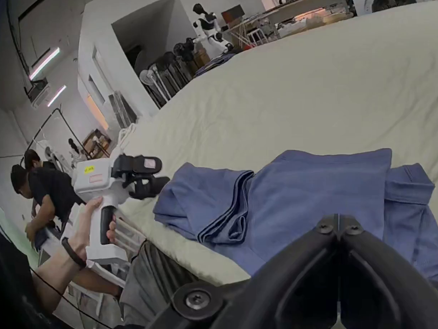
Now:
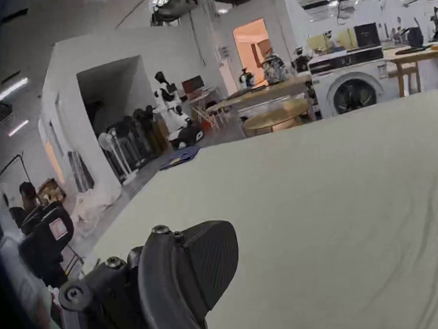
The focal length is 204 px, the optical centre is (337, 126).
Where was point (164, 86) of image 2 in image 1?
[203, 16]
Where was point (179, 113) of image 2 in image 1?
[220, 39]
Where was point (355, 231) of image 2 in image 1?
[365, 81]
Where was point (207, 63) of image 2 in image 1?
out of view
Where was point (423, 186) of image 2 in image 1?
out of view
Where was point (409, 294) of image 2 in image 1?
[415, 139]
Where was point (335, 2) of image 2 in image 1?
out of view
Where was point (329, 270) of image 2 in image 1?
[327, 113]
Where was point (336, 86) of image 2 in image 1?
out of view
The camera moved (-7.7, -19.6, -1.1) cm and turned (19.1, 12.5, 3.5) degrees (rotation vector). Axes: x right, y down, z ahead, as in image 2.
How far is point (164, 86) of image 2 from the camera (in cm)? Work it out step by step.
In image 1: (203, 16)
Lens distortion: too large to triangulate
Depth: about 290.5 cm
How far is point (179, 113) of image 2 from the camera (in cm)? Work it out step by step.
In image 1: (220, 39)
Lens distortion: too large to triangulate
Depth: about 323.2 cm
